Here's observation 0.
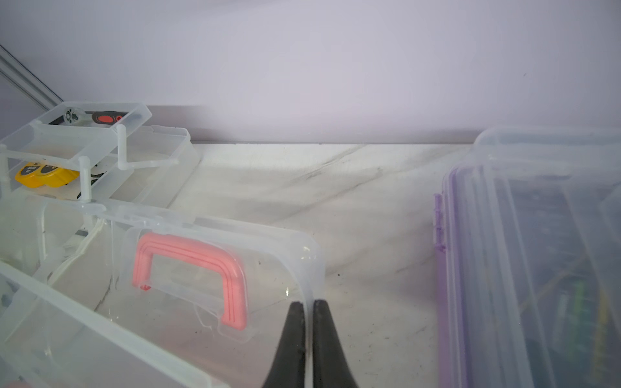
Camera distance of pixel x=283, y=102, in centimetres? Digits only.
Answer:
35.3
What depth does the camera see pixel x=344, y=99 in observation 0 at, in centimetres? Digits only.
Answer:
32.8
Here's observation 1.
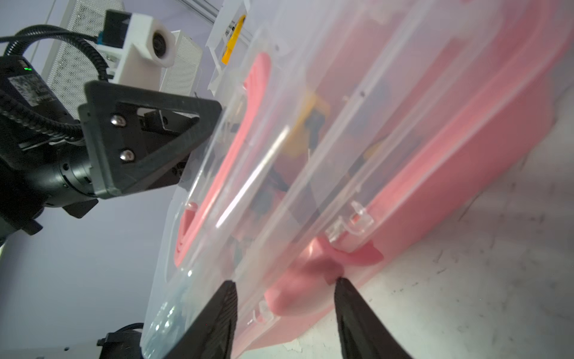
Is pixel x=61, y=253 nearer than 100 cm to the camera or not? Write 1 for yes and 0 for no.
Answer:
1
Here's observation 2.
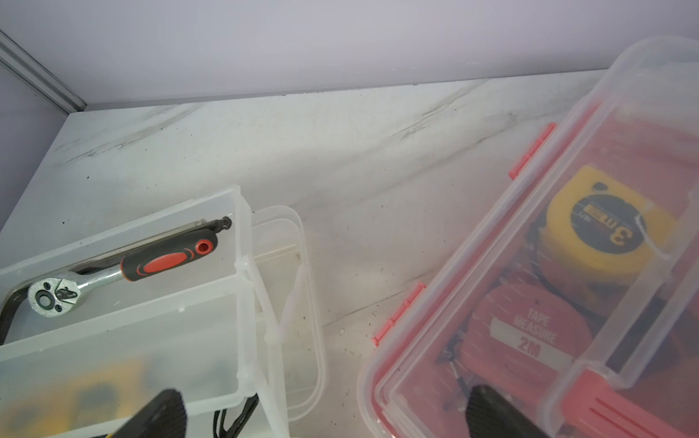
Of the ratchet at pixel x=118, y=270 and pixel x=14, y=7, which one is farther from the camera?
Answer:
pixel x=14, y=7
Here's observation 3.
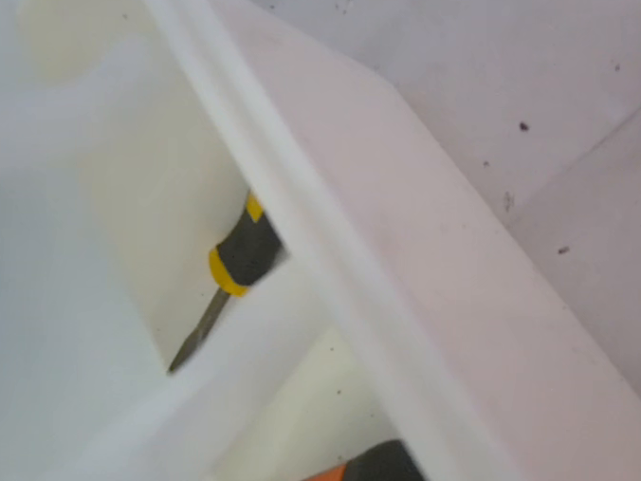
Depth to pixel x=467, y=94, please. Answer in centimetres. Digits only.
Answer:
15.1
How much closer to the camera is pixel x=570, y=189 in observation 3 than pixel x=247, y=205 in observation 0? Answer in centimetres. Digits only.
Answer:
21.2
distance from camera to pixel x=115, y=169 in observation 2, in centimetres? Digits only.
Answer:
43.3
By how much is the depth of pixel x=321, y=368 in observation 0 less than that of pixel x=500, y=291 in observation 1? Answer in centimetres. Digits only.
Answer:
3.7
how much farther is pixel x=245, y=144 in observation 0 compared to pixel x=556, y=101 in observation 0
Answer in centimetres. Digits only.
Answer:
15.1
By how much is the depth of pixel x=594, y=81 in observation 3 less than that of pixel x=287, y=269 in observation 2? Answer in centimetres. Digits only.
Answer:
18.2
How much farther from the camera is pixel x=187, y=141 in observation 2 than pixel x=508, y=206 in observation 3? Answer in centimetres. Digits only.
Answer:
28.7
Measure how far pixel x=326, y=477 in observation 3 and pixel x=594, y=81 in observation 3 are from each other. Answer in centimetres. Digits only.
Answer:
9.5
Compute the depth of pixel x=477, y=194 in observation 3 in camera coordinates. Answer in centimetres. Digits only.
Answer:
14.5
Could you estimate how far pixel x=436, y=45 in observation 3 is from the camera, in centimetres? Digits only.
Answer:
15.9
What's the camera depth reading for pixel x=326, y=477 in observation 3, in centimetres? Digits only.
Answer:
13.3
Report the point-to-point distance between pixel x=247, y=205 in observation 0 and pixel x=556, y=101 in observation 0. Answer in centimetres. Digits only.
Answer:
43.5
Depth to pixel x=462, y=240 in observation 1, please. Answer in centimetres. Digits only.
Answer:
11.5
